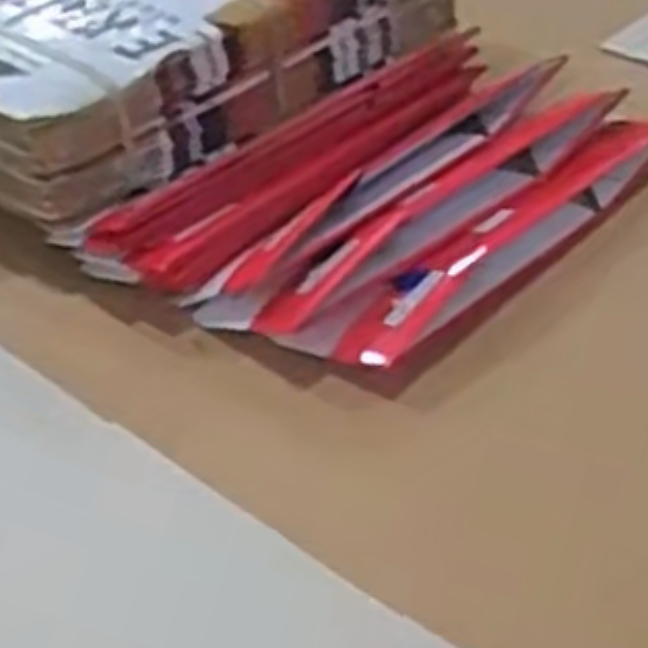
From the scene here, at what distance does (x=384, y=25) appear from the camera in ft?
3.501

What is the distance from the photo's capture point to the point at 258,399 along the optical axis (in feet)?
2.656

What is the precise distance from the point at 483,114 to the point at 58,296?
12.55 inches

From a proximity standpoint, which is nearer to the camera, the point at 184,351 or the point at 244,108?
the point at 184,351

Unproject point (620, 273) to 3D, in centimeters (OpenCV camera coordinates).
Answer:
(18.4, -3.1, 86.7)

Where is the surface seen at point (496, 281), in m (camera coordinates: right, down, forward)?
(0.104, -0.026, 0.841)

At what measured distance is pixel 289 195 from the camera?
2.948 feet

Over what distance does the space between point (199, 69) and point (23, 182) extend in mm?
150

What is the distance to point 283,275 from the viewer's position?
2.729 feet

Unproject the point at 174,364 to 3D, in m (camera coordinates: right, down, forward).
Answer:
(-0.091, 0.024, 0.837)

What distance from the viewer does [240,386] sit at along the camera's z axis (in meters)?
0.819

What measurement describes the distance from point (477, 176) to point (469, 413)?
198 millimetres

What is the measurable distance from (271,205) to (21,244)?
0.581 feet

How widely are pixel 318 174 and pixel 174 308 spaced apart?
13.4 centimetres

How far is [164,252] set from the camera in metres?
0.865

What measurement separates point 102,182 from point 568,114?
0.322 meters

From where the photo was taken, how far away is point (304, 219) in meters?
0.870

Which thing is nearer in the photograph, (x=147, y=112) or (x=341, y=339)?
(x=341, y=339)

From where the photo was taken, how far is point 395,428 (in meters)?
0.778

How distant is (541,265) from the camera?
858mm
